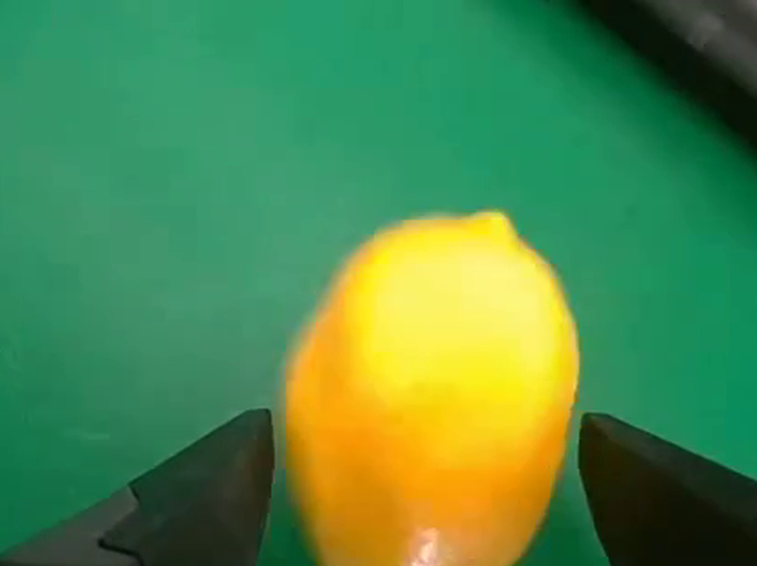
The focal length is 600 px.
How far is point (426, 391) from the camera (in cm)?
8.8
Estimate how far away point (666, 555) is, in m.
0.08
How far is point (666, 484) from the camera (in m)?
0.08
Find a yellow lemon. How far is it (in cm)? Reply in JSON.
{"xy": [433, 372], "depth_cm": 8.8}
